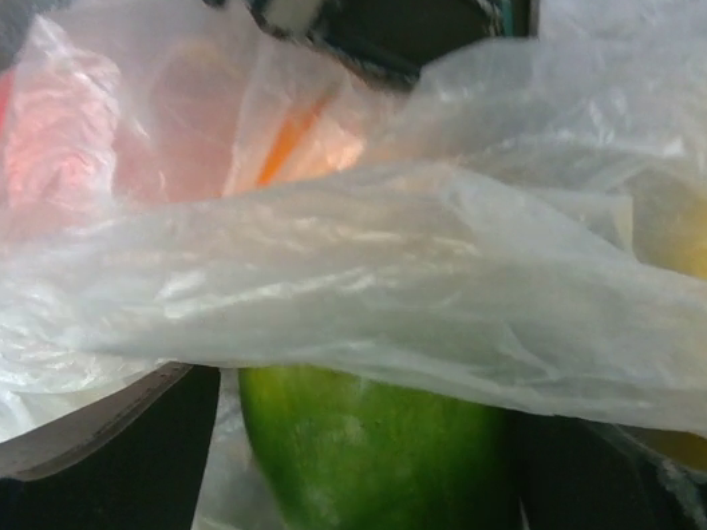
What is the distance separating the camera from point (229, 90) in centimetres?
17.7

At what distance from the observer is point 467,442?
4.47 inches

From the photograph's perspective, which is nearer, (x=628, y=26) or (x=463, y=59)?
(x=463, y=59)

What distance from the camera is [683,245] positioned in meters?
0.159

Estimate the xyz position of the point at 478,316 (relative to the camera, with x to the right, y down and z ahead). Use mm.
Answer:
(25, 10, 117)

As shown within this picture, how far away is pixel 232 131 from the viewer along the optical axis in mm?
174

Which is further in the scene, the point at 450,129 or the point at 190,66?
the point at 190,66

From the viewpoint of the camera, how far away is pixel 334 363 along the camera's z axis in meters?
0.117

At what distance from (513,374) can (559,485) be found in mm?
23

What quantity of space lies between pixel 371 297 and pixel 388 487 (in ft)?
0.124

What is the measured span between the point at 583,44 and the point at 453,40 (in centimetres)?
6.1

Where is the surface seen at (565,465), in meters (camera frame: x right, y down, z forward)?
(0.038, 0.035, 0.100)

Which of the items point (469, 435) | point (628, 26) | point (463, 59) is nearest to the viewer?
point (469, 435)

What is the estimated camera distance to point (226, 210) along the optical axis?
0.439 ft

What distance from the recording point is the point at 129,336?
131 millimetres

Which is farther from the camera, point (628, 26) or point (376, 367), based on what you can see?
point (628, 26)

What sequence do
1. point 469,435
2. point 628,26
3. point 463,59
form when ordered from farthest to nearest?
point 628,26
point 463,59
point 469,435

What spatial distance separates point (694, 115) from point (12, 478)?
180mm

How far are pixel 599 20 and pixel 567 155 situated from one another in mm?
50

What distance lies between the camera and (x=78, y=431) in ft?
0.286

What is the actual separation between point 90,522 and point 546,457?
0.262 ft

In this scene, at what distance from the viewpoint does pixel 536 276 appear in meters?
0.118

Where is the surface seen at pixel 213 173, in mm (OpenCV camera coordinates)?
(-41, -27, 171)
